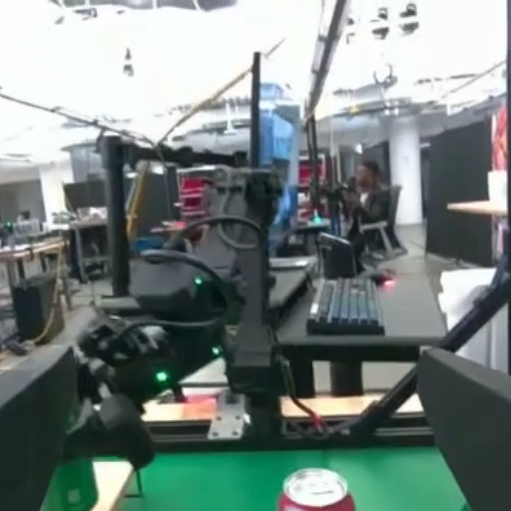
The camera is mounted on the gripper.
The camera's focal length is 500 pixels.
Aligning the claw with the red can in the gripper frame takes 80mm right and 249mm down.
Depth-wise, along the approach, the red can lies in front of the fingers by 216mm.
